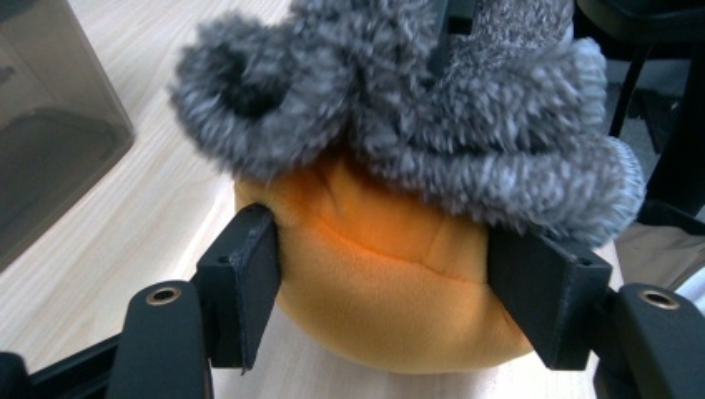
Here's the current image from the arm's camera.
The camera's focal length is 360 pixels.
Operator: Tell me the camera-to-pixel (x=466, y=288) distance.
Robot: Maybe 0.086 m.
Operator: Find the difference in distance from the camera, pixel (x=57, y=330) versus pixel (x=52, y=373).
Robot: Approximately 0.130 m.
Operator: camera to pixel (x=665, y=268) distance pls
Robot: 0.269 m from the camera.
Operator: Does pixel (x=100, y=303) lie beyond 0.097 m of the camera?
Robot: Yes.
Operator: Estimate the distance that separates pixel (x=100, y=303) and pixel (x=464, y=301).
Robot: I'd say 0.193 m.
